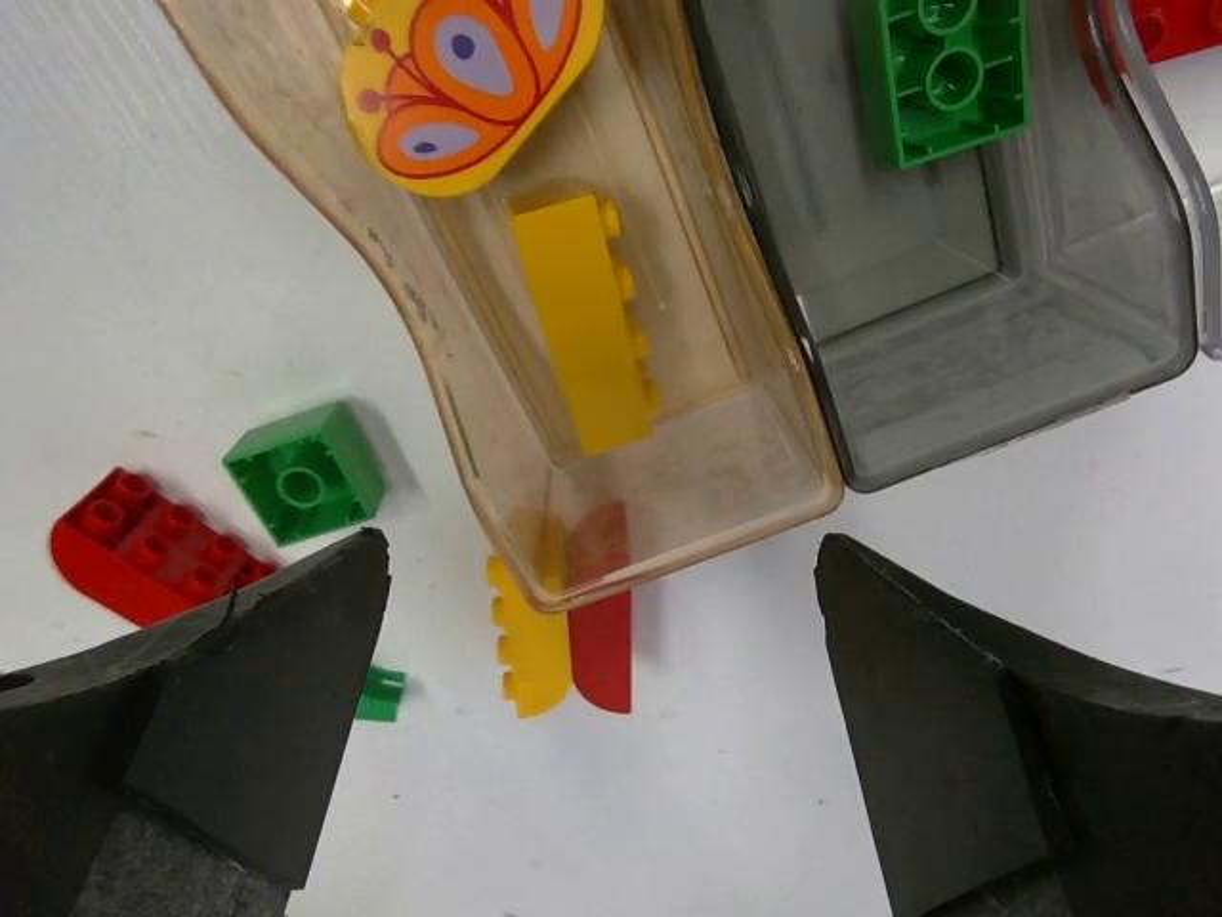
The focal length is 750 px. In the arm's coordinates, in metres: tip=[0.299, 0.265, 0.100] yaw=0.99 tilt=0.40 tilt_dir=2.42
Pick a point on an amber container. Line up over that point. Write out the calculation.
Amber container: pixel (688, 545)
Where the gripper would land: (596, 432)
Gap right in the image ~ 0.021 m
Gap up in the image ~ -0.017 m
Image right, in the arm's axes = (cos(yaw), sin(yaw)) = (cos(0.99), sin(0.99)) = (0.549, 0.836)
Image up, in the arm's axes = (-sin(yaw), cos(yaw)) = (-0.836, 0.549)
Move = gap right * image right + gap up * image up = 0.021 * (0.549, 0.836) + (-0.017) * (-0.836, 0.549) = (0.026, 0.008) m
Goal = tip + move = (0.299, 0.265) + (0.026, 0.008) = (0.325, 0.273) m
Length of the move = sqrt(0.026**2 + 0.008**2) = 0.027 m
Lined up before moving (within 0.02 m)? 0.027 >= 0.02, so no
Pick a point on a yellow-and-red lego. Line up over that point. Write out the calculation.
Yellow-and-red lego: pixel (564, 660)
Where the gripper would land: (596, 432)
Gap right in the image ~ -0.012 m
Gap up in the image ~ -0.082 m
Image right, in the arm's axes = (cos(yaw), sin(yaw)) = (cos(0.99), sin(0.99)) = (0.549, 0.836)
Image up, in the arm's axes = (-sin(yaw), cos(yaw)) = (-0.836, 0.549)
Move = gap right * image right + gap up * image up = -0.012 * (0.549, 0.836) + (-0.082) * (-0.836, 0.549) = (0.062, -0.055) m
Goal = tip + move = (0.299, 0.265) + (0.062, -0.055) = (0.361, 0.210) m
Length of the move = sqrt(0.062**2 + (-0.055)**2) = 0.083 m
Lined up before moving (within 0.02 m)? 0.083 >= 0.02, so no
